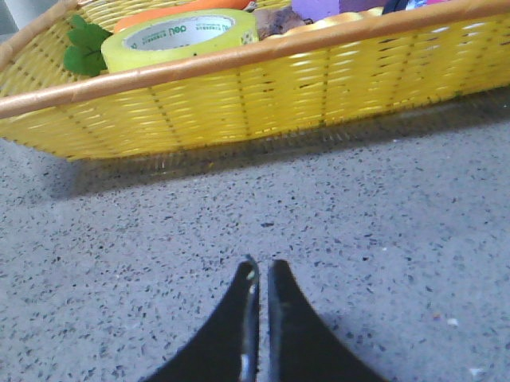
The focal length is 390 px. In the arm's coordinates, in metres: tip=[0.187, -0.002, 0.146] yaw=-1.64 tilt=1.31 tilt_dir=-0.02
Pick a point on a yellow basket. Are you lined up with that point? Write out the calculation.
Yellow basket: pixel (331, 75)
Spot straight below the gripper: (279, 355)
Offset right in the picture ≈ 0.044 m
Offset up in the picture ≈ 0.119 m
Picture right, in the arm's axes = (cos(yaw), sin(yaw)) = (cos(-1.64), sin(-1.64)) = (-0.069, -0.998)
Picture up, in the arm's axes = (-sin(yaw), cos(yaw)) = (0.998, -0.069)
Move = offset right · picture right + offset up · picture up = 0.044 · (-0.069, -0.998) + 0.119 · (0.998, -0.069) = (0.116, -0.052) m
Target = tip + move = (0.187, -0.002) + (0.116, -0.052) = (0.303, -0.054) m
Distance to move = √(0.116² + (-0.052)²) = 0.127 m
Lined up (within 0.02 m)? 0.127 ≥ 0.02, so no
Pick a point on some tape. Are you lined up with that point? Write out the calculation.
Tape: pixel (185, 35)
Spot straight below the gripper: (279, 355)
Offset right in the picture ≈ -0.053 m
Offset up in the picture ≈ 0.256 m
Picture right, in the arm's axes = (cos(yaw), sin(yaw)) = (cos(-1.64), sin(-1.64)) = (-0.069, -0.998)
Picture up, in the arm's axes = (-sin(yaw), cos(yaw)) = (0.998, -0.069)
Move = offset right · picture right + offset up · picture up = -0.053 · (-0.069, -0.998) + 0.256 · (0.998, -0.069) = (0.259, 0.035) m
Target = tip + move = (0.187, -0.002) + (0.259, 0.035) = (0.446, 0.033) m
Distance to move = √(0.259² + 0.035²) = 0.261 m
Lined up (within 0.02 m)? 0.261 ≥ 0.02, so no
